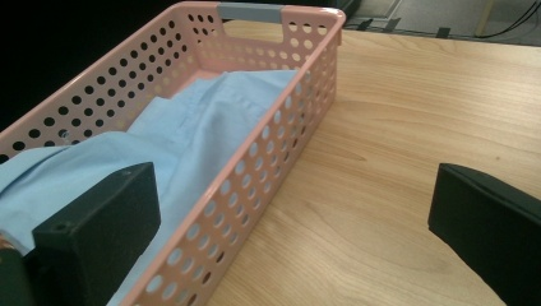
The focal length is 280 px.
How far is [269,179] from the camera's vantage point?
0.683 feet

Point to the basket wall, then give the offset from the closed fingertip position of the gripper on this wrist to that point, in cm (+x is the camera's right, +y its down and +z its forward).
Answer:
[268,166], offset (-1.0, 0.3, 8.7)

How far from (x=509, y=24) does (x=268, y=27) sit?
4.888ft

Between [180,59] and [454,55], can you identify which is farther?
[180,59]

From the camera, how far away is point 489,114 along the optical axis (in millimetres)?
231

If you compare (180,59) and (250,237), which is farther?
(180,59)

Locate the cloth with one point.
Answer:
[192,128]

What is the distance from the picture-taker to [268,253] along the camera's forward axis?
0.662 feet

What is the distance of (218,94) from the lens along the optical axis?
0.676 ft

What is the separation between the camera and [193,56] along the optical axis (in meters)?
0.352

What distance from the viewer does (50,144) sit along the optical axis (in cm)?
25.1

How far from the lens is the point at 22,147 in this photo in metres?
0.238

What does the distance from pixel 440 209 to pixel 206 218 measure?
0.114 m

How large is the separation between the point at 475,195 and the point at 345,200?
147 mm

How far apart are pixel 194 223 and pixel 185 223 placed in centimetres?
1.5

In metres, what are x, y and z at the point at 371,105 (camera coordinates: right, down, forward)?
(0.098, -0.046, 0.267)

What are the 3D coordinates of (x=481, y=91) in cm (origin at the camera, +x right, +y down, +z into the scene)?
(19.0, -5.5, 24.7)

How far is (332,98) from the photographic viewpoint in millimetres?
274

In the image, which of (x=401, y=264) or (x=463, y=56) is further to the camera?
(x=463, y=56)
